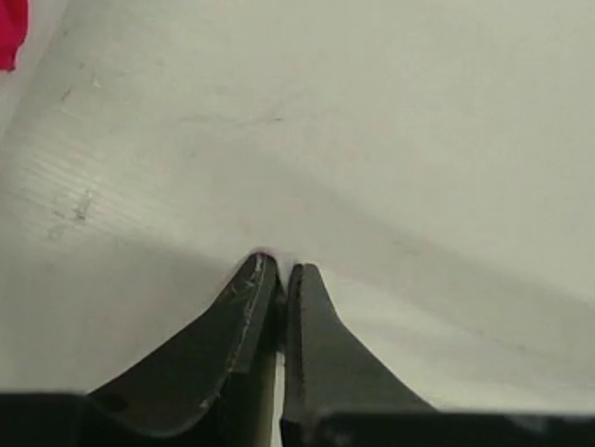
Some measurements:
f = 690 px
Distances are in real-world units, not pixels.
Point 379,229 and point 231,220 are 7 cm apart.
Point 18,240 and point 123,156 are 5 cm apart.
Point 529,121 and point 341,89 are 11 cm apart.
